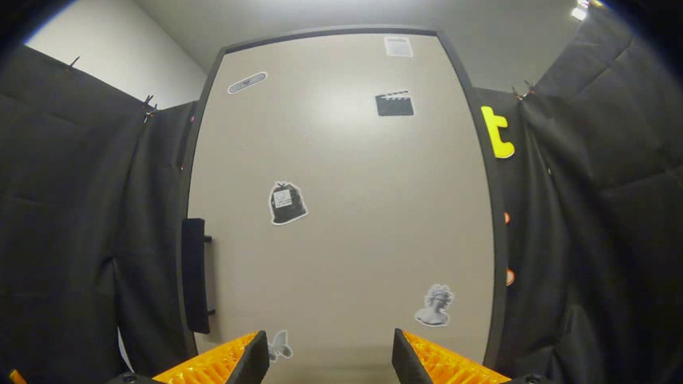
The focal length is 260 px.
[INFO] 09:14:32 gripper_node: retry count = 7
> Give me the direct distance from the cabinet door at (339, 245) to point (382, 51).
About 32 centimetres.
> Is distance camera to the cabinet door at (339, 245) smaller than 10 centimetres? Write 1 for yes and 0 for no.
0
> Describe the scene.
A large pale panel with a dark frame stands upright, with several grey-toned stickers on it and a dark handle on its left side. Black fabric hangs on both sides, and two orange gripper fingers show at the bottom.
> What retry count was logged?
7 retries
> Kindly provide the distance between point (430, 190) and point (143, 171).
That's roughly 108 centimetres.
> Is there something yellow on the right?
Yes, a bright yellow piece is at the upper right of the frame.
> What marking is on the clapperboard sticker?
It has light and dark diagonal stripes along its top.
